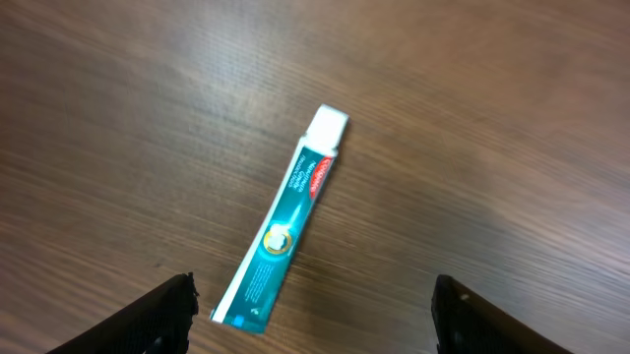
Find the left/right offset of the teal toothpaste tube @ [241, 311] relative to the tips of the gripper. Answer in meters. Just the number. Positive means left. 0.04
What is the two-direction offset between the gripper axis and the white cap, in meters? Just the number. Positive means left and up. [-0.01, 0.02]
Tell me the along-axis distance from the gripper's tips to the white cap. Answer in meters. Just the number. 0.09
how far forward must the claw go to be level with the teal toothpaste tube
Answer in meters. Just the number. 0.07
